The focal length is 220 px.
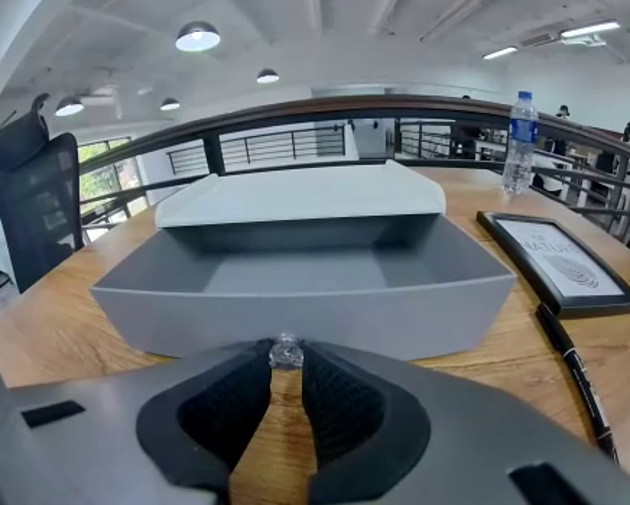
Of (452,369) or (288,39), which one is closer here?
(452,369)

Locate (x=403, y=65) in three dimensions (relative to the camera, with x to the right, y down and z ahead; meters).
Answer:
(2.333, -4.532, 4.131)

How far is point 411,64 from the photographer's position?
407.5 cm

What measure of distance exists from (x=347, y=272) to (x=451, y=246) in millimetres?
86

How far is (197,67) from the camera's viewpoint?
12.939 ft

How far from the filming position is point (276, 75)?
396.4 centimetres

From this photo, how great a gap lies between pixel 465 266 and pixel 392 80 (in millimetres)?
6439

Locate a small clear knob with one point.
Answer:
(286, 352)

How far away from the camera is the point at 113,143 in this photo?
3985mm

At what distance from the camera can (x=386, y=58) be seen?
4025 mm

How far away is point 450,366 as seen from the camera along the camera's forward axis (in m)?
0.13

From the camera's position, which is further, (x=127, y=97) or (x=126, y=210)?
(x=126, y=210)

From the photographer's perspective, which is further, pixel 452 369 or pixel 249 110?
pixel 249 110

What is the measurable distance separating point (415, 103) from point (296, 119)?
413 millimetres

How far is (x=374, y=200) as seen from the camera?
0.17 metres

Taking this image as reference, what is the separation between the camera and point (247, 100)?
4912mm

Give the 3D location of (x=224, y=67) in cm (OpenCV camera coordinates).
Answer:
(-221.5, -473.0, 410.4)

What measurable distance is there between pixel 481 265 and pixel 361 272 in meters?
0.09
